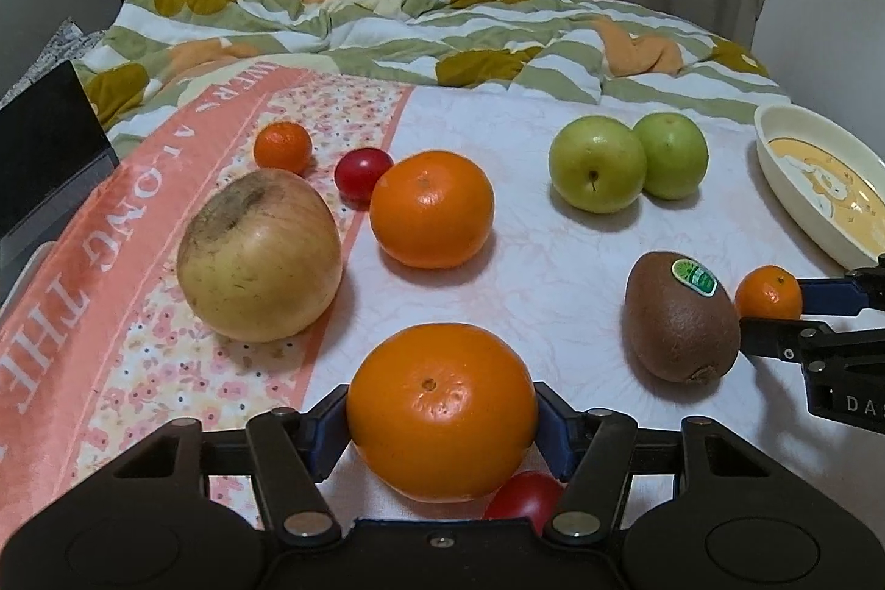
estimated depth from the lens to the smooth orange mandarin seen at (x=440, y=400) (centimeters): 11.9
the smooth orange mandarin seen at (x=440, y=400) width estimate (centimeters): 5.5
